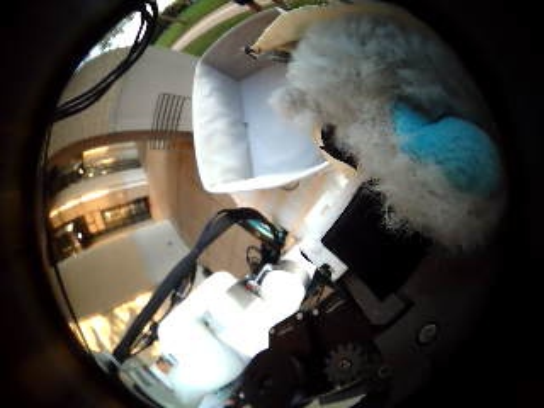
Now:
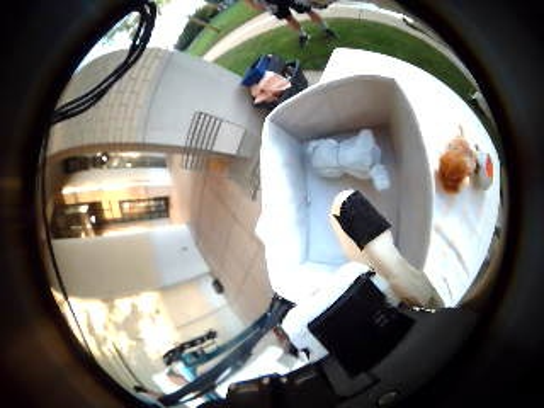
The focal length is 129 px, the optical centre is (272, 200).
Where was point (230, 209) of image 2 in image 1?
[206, 192]
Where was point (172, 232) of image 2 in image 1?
[156, 229]
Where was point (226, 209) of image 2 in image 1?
[203, 193]
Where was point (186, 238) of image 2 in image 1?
[170, 233]
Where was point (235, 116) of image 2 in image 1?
hidden
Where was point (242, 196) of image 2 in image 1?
hidden
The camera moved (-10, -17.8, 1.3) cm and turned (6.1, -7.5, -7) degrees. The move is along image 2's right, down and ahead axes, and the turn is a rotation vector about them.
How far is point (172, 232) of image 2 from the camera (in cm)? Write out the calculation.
Same point in image 1: (156, 229)
Lens distortion: too large to triangulate
Depth by eye ≈ 341.2 cm
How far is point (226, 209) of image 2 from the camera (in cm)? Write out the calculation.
Same point in image 1: (203, 193)
Lens distortion: too large to triangulate
Depth by eye ≈ 207.2 cm
